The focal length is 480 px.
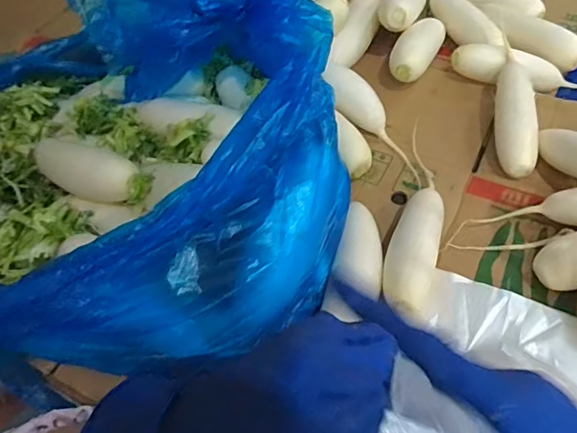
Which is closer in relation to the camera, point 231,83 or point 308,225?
point 308,225

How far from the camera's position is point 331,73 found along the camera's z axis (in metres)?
0.705

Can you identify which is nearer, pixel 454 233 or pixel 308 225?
pixel 308 225

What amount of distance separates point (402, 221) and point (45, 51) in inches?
24.11

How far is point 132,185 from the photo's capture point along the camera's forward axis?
1.895 feet

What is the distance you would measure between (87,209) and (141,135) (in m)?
0.124

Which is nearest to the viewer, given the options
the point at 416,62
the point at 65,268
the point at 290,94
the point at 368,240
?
the point at 65,268

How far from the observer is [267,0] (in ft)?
1.958

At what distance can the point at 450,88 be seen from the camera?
29.85 inches

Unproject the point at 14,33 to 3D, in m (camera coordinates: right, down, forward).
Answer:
(-0.659, -0.447, 1.205)

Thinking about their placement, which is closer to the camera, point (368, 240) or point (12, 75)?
point (368, 240)

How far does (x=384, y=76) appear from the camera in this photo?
31.15 inches

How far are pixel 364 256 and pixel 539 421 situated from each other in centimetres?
37.7

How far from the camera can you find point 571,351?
493mm

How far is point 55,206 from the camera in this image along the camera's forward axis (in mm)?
605

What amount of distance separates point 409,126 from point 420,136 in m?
0.026

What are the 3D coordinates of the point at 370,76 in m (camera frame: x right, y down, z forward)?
(0.141, -0.237, 0.790)

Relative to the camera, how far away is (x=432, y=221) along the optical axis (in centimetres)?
58.6

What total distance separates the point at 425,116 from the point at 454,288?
30.4 cm

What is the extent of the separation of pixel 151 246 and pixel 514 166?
1.556ft

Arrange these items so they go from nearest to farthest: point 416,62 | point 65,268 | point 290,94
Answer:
point 65,268 < point 290,94 < point 416,62

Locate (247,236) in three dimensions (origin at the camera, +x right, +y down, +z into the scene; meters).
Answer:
(-0.037, 0.018, 0.477)

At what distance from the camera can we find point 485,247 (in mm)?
601
